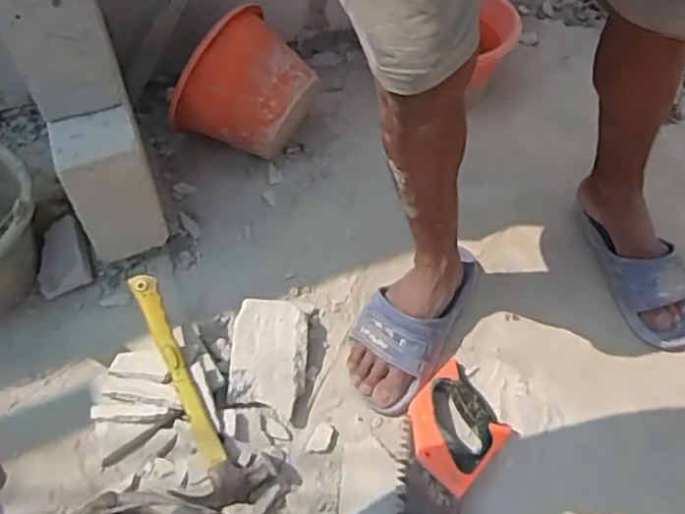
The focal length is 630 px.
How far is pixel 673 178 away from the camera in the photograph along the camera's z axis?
3.509ft

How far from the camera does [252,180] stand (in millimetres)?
1041

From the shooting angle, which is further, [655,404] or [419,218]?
[655,404]

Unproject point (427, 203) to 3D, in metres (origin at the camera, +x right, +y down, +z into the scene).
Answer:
(0.096, -0.062, 0.704)

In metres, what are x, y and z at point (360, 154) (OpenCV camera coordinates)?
(0.032, -0.179, 1.066)

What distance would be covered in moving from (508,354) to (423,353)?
0.428ft

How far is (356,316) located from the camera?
901 millimetres

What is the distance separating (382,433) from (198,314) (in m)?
0.296

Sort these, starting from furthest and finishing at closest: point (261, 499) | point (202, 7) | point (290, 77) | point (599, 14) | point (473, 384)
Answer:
1. point (599, 14)
2. point (202, 7)
3. point (290, 77)
4. point (473, 384)
5. point (261, 499)

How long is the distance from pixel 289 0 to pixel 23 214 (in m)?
0.586

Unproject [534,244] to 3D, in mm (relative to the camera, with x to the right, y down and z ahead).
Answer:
(293, -23, 952)

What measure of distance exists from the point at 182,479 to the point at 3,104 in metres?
0.709

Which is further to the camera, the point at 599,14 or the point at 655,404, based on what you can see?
the point at 599,14

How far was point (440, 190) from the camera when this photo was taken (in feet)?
2.250

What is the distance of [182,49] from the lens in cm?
107.6

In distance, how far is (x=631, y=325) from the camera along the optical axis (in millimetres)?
864

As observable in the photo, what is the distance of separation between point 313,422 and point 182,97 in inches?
19.70

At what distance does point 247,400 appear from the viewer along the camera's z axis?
31.97 inches

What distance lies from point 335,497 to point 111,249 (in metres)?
0.430

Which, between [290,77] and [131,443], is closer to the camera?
[131,443]

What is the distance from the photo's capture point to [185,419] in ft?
2.540

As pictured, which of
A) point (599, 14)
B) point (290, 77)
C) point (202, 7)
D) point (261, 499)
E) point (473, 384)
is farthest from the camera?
point (599, 14)

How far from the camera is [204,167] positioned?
3.439 feet
